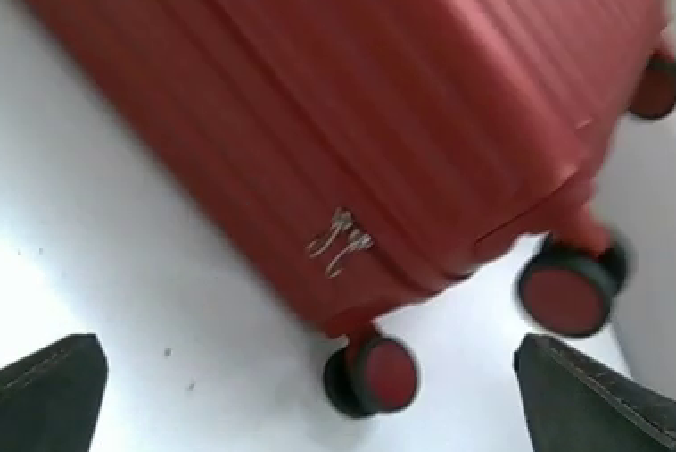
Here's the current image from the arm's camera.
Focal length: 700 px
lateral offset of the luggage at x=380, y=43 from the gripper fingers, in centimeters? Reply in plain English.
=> The horizontal offset in the image from the tool tip to the luggage at x=380, y=43 is 2.9 cm to the right.
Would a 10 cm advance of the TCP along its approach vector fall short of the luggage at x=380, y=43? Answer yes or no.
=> yes
